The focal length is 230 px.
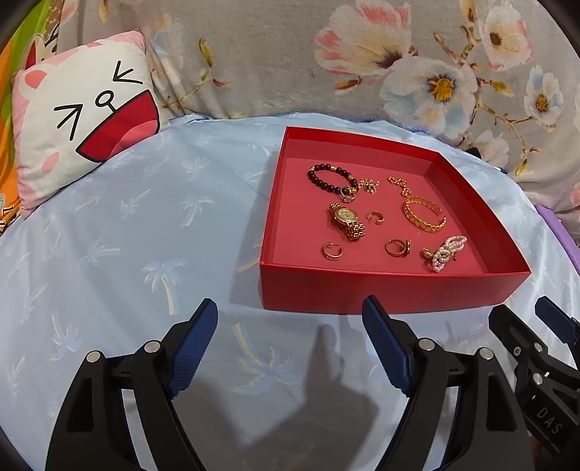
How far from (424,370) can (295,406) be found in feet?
0.259

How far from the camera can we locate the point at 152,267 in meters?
0.163

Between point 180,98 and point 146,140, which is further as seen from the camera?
point 180,98

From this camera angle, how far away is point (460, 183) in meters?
0.238

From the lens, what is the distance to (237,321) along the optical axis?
0.139 m

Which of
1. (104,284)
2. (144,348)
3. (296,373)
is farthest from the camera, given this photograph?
(104,284)

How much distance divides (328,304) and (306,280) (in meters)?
0.031

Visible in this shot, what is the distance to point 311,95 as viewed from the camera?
399 mm

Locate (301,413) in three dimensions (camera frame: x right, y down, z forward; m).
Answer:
(0.006, 0.098, 0.098)

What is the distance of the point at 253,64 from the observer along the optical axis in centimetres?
35.3

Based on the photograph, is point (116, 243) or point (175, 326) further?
point (116, 243)

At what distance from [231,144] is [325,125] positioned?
183 millimetres

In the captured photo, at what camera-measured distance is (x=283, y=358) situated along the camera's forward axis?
12.3 centimetres

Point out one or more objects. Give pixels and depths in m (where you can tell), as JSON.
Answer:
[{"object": "gold bangle", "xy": [424, 215]}, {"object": "shallow red box", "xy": [392, 289], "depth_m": 0.123}, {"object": "cartoon-face cushion", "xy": [83, 119]}, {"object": "pearl hair clip", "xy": [445, 252], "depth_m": 0.179}, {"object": "grey floral blanket", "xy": [325, 51], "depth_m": 0.318}, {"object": "gold chain", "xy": [399, 183]}]

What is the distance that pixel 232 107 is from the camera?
1.419 feet

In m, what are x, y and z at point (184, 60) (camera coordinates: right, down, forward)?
(-0.222, -0.373, 0.342)

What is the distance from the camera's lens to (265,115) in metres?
0.445

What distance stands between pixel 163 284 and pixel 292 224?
0.125 meters
